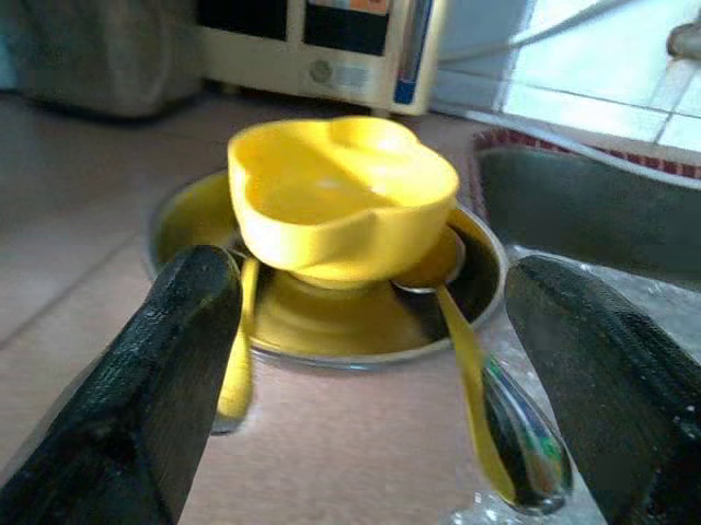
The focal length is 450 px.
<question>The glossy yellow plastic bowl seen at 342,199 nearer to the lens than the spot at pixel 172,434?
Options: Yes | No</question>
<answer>No</answer>
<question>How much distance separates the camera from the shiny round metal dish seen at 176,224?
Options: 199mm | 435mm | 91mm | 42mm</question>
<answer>199mm</answer>
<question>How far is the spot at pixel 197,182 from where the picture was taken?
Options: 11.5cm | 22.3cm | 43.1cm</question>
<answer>22.3cm</answer>
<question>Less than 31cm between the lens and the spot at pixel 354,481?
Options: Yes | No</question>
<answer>Yes</answer>
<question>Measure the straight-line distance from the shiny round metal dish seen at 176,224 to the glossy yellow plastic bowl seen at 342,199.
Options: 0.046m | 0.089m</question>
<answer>0.089m</answer>
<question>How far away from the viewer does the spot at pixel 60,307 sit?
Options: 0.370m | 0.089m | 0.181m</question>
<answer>0.181m</answer>
